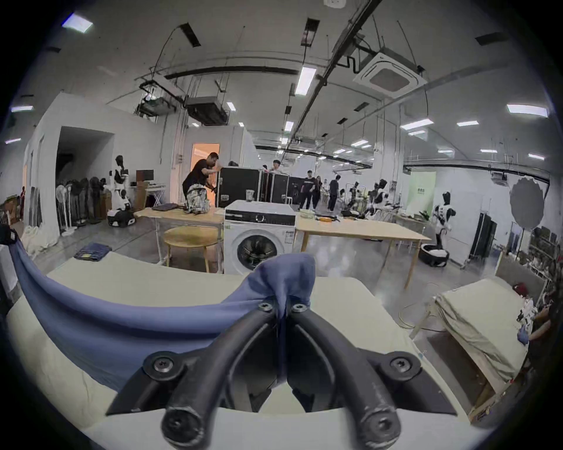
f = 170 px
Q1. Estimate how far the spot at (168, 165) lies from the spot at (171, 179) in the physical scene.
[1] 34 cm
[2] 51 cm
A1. 2

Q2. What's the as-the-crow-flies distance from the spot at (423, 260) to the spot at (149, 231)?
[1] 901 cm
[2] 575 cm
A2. 2

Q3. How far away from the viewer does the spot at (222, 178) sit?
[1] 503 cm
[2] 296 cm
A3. 2

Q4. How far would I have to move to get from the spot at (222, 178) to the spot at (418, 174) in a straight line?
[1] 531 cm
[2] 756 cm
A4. 1

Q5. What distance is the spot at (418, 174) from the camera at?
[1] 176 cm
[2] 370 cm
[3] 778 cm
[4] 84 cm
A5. 2

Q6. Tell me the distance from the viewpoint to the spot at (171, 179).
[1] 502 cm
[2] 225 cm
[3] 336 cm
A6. 1

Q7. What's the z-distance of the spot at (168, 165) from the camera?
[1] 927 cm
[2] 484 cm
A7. 2

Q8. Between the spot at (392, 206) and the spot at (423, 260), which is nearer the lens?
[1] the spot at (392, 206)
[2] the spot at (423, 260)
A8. 2

